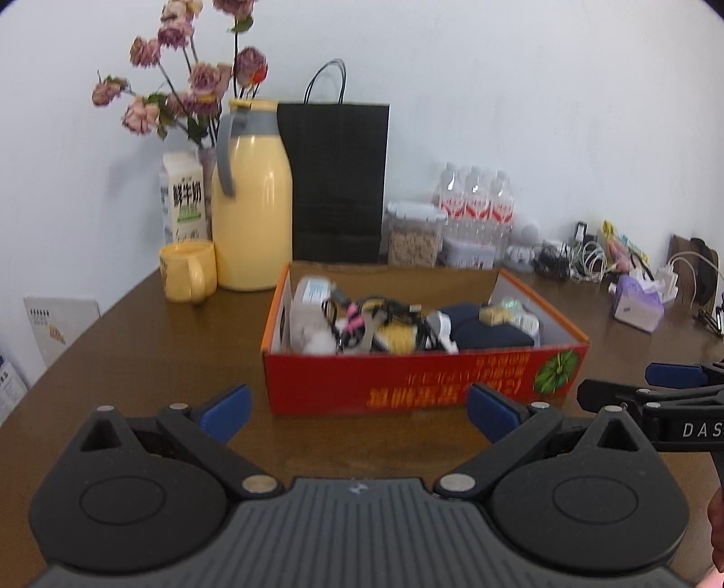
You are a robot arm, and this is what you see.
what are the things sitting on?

They're on a brown tabletop against a plain white wall.

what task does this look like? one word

Sorting

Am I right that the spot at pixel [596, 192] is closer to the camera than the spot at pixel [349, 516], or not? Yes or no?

No

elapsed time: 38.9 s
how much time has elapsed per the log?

38.9 s

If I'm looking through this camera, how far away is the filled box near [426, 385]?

28.8 cm

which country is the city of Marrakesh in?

Marrakesh is in Morocco.

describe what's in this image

A gripper with dark jaws and blue pads faces a red cardboard box full of mixed items, with a yellow jug, a black paper bag, flowers and bottles behind it.

